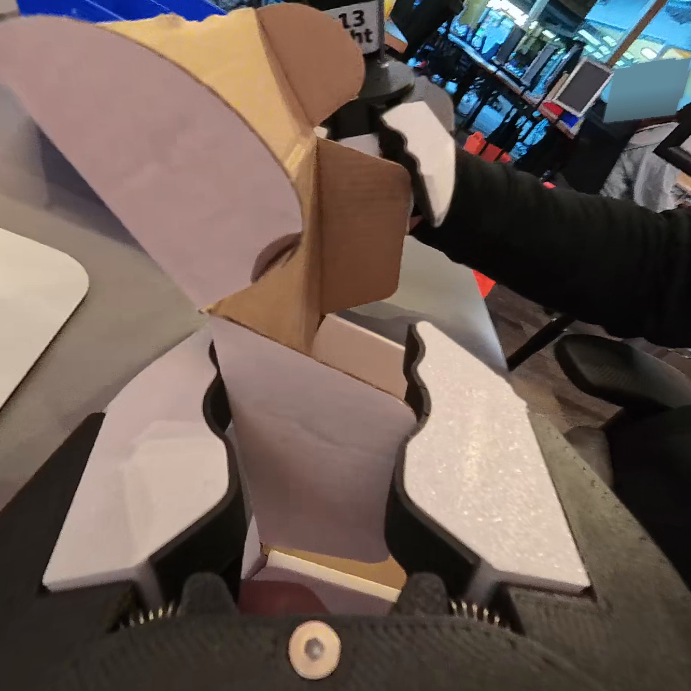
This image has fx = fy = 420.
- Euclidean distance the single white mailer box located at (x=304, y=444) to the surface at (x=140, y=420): 42 millimeters
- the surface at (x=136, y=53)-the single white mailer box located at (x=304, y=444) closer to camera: The surface at (x=136, y=53)
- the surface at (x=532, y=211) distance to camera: 373 millimeters
